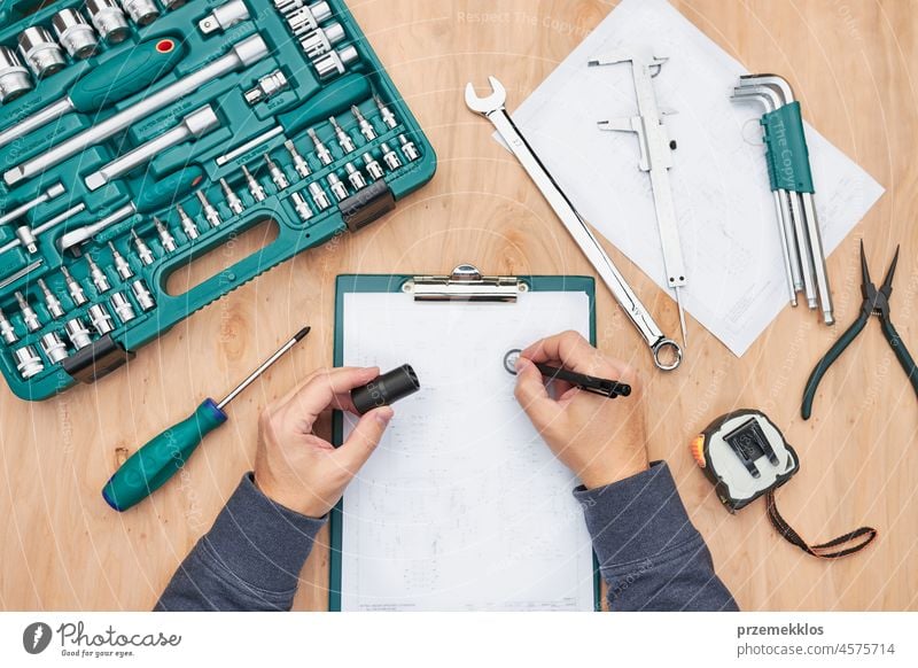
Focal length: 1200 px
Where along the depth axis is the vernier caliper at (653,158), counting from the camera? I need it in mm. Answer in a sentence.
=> In this image, the depth of the vernier caliper at (653,158) is roughly 1026 mm.
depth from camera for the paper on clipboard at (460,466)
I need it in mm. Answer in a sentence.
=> The distance between the lens and the paper on clipboard at (460,466) is 1006 mm.
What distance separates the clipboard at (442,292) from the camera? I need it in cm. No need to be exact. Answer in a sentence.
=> Measured from the camera, the clipboard at (442,292) is 100 cm away.
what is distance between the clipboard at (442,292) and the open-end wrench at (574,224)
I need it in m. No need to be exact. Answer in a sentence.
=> The segment joining the clipboard at (442,292) and the open-end wrench at (574,224) has a length of 0.13 m.
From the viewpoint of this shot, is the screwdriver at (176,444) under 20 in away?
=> No
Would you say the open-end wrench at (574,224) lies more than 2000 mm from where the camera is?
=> No
